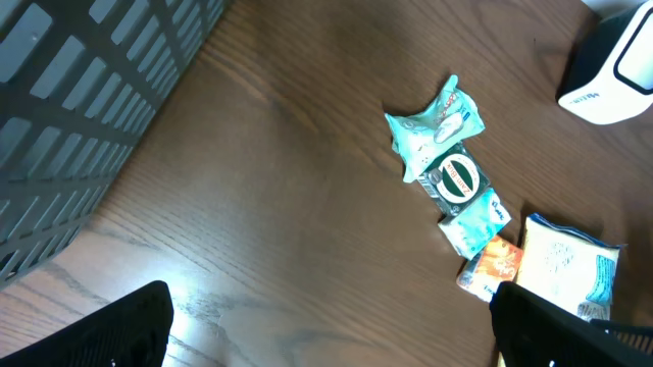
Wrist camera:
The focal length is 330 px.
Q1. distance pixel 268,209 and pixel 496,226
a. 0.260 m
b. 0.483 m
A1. a

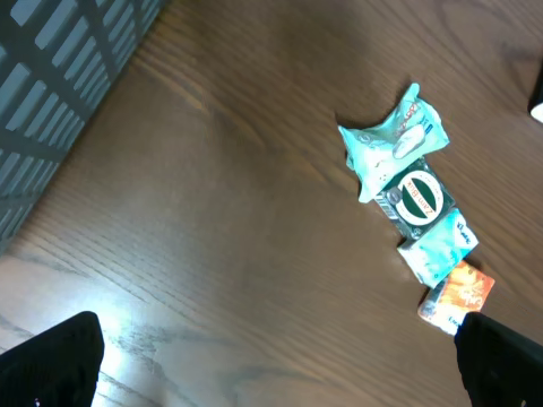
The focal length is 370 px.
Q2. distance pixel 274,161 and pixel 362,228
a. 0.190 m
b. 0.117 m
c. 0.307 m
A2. b

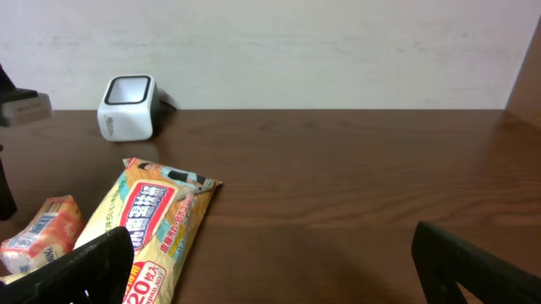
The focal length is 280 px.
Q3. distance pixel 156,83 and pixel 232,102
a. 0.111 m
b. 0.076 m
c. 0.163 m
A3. c

